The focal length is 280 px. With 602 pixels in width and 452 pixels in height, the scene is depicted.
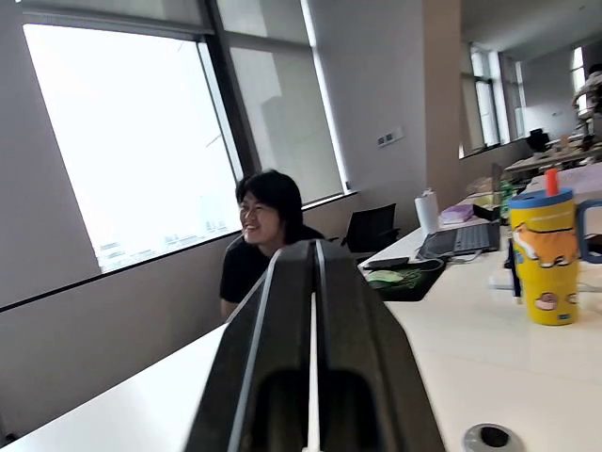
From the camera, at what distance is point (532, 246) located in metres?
0.39

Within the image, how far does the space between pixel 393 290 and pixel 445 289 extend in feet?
0.37

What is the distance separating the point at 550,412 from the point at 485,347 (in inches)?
4.98

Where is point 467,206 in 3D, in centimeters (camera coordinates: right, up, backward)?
(65.0, 13.3, -115.4)

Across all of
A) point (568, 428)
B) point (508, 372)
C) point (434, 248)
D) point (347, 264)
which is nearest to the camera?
point (347, 264)

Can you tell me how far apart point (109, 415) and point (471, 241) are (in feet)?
3.07

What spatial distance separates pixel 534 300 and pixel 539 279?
35mm

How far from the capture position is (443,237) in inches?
35.97

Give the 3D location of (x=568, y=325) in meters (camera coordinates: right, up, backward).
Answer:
(0.360, -0.117, -0.388)

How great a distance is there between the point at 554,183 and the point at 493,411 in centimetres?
31.6

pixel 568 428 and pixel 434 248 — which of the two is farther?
pixel 434 248

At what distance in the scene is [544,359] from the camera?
0.34 meters

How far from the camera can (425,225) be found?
1030 millimetres

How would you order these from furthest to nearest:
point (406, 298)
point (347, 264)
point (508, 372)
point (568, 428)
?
point (406, 298) → point (508, 372) → point (568, 428) → point (347, 264)

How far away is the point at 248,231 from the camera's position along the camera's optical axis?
983 mm

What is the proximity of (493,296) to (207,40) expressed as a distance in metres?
2.36

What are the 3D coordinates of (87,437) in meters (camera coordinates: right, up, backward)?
(-0.369, -0.334, -0.477)

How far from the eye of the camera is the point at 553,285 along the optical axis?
15.13 inches

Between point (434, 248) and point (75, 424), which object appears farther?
point (434, 248)

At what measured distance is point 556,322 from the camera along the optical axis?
1.294ft

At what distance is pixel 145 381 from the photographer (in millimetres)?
611

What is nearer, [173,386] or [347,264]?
[347,264]

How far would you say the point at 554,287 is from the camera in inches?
15.15
